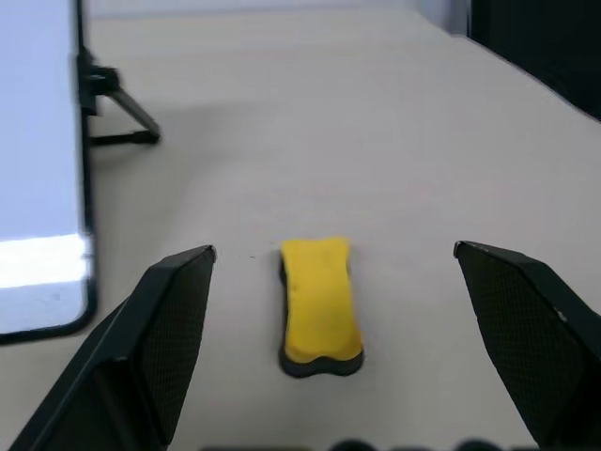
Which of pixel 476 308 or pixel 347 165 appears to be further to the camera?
pixel 347 165

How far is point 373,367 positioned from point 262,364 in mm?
52

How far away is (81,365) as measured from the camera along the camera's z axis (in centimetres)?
5.7

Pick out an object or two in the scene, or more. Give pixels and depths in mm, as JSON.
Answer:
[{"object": "eraser", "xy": [319, 303], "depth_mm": 182}]

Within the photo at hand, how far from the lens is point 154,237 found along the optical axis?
0.226m

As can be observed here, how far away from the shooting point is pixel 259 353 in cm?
17.7

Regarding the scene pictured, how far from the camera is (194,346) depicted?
0.282 feet

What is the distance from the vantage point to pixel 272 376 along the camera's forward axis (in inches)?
6.64

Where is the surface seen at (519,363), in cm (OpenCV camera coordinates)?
(4.6, 2.8, 7.5)

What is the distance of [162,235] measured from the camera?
0.744ft

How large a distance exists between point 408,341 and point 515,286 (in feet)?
0.373

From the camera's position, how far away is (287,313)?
19.2 cm

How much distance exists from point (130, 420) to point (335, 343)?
120 mm

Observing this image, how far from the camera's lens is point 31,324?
0.162 metres

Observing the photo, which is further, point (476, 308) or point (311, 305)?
point (311, 305)

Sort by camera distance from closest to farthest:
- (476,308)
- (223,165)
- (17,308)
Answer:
(476,308)
(17,308)
(223,165)

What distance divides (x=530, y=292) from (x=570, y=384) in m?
0.017

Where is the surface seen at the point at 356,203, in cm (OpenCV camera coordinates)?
(4.1, -1.5, 25.2)
